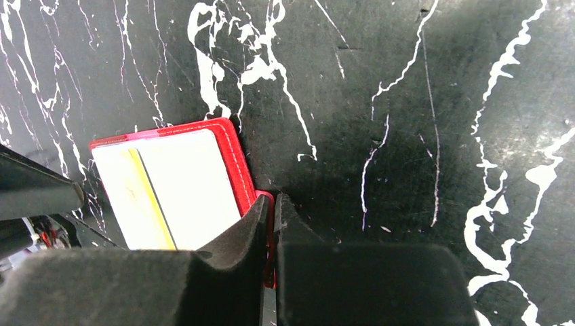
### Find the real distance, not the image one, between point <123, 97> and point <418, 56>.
17.9 cm

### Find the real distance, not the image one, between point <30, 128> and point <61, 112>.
8.2 cm

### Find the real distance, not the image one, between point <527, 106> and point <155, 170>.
18.3 cm

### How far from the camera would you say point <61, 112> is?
24.3 cm

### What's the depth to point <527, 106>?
8.8 cm

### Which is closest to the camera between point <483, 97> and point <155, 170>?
Point <483, 97>

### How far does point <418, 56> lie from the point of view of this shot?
9.8 cm

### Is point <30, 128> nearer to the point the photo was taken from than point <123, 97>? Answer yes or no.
No

